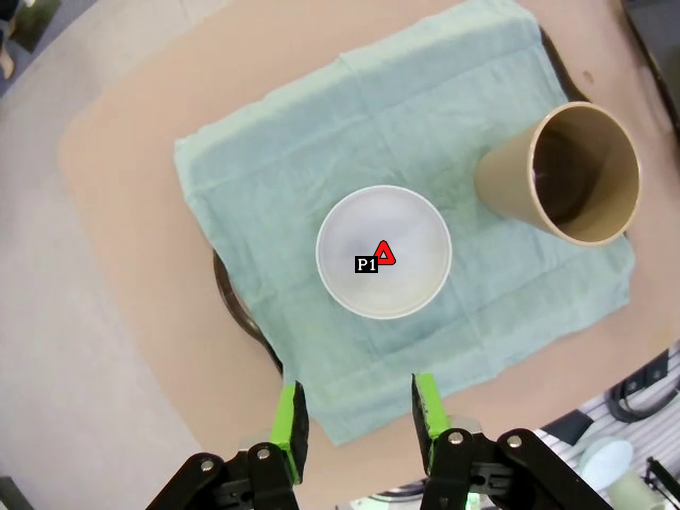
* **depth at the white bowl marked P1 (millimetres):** 355
